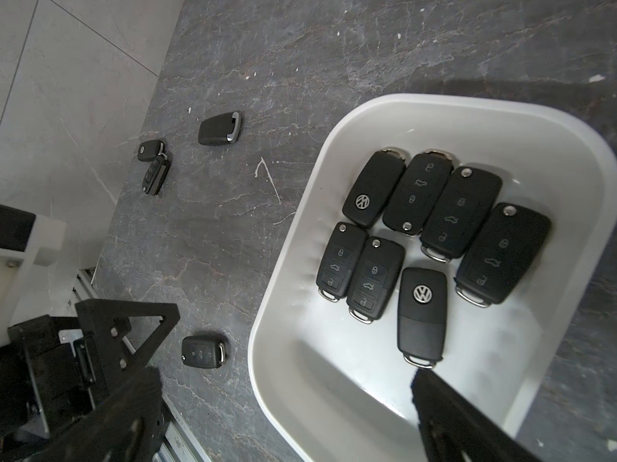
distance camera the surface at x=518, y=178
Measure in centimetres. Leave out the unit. 19.1
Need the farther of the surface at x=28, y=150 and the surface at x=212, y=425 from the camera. surface at x=28, y=150
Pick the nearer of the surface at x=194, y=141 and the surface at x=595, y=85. surface at x=595, y=85
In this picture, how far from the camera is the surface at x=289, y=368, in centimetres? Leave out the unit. 23.9
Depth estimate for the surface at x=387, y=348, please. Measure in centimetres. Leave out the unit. 22.3
